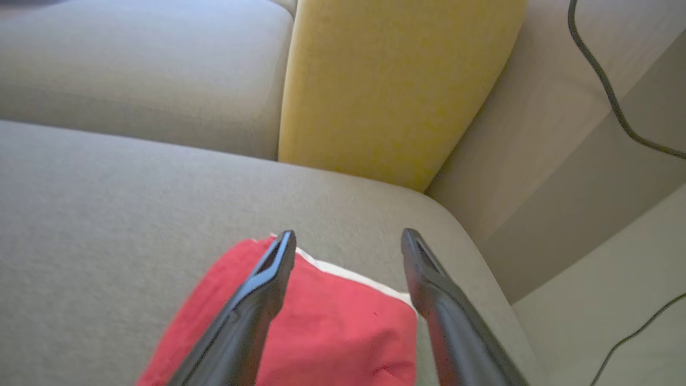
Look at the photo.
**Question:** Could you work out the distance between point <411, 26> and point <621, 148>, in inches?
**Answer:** Roughly 11.0 inches

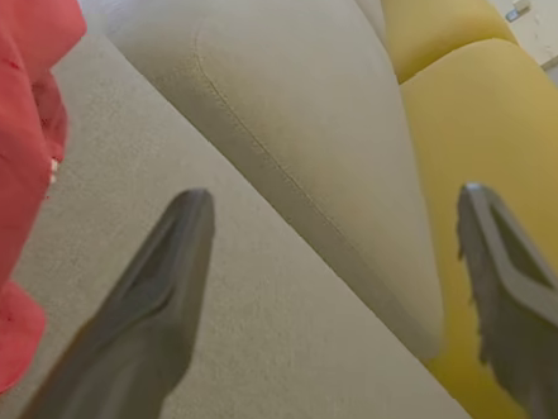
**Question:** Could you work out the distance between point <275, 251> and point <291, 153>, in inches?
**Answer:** Roughly 10.2 inches

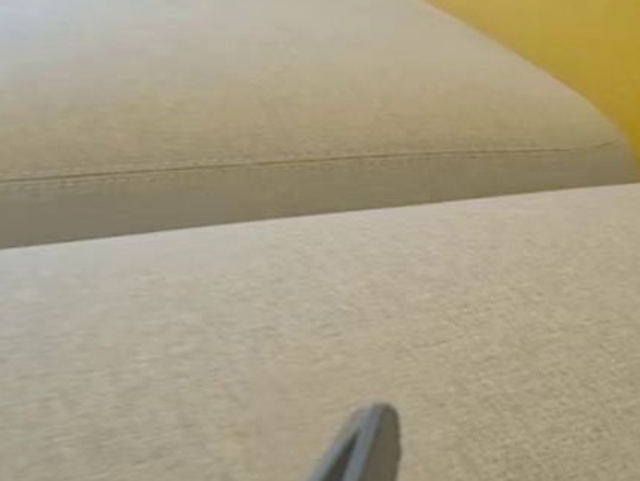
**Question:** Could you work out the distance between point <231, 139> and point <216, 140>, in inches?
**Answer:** Roughly 0.4 inches

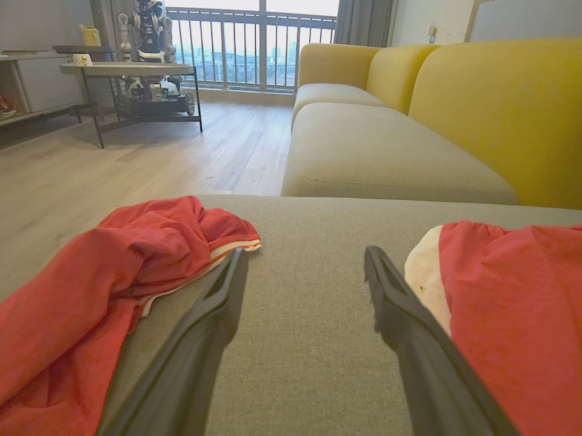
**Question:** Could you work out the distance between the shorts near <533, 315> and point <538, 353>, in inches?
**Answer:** Roughly 1.4 inches

